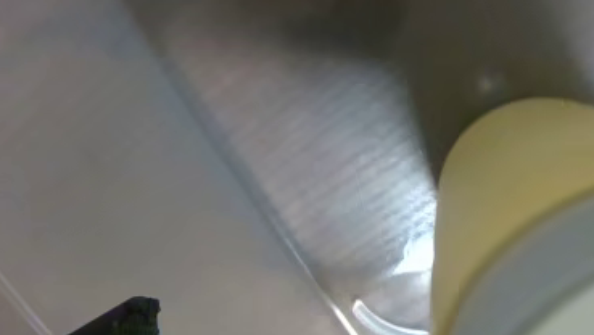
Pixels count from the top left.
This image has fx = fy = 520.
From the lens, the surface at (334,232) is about 17 cm away.
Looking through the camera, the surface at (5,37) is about 17 cm away.
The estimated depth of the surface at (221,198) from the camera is 18 cm.
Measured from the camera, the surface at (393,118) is 16 cm away.
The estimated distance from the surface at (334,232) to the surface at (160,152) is 6 cm.
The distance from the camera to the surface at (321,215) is 17 cm.
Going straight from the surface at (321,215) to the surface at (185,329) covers 7 cm.
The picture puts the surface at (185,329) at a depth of 20 cm.
